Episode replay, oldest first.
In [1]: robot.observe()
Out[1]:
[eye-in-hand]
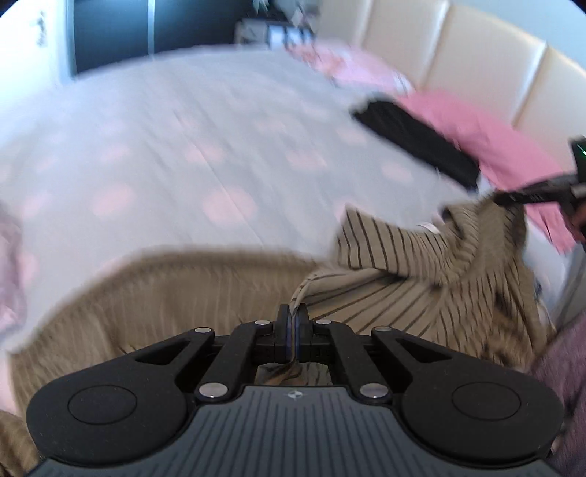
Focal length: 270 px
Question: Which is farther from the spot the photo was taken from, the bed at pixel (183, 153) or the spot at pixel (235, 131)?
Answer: The spot at pixel (235, 131).

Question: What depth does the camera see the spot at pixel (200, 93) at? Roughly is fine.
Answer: 67 centimetres.

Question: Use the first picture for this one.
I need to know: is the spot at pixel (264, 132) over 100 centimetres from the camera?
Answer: No.

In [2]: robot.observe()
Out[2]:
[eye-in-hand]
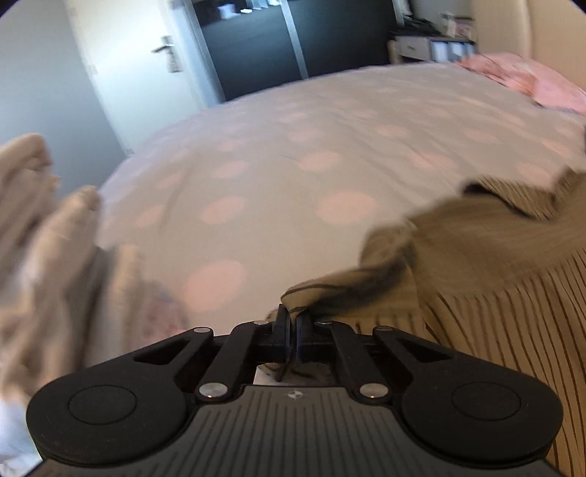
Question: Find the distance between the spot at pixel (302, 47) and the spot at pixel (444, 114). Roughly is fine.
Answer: 174 centimetres.

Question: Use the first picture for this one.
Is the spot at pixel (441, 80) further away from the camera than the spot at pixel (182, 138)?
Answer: Yes.

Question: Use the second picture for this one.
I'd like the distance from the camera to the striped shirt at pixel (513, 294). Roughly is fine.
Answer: 16 centimetres.

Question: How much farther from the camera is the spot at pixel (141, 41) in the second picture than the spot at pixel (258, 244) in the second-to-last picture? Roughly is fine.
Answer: 112 centimetres.

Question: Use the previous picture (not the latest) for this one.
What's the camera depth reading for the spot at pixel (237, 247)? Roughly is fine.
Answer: 31 centimetres.

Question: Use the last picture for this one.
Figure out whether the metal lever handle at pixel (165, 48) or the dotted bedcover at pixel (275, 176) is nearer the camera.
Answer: The dotted bedcover.

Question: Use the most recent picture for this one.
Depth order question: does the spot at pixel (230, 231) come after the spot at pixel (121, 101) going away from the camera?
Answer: No.

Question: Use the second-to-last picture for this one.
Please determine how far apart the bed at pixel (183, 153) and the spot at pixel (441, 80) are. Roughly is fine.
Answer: 110 centimetres.

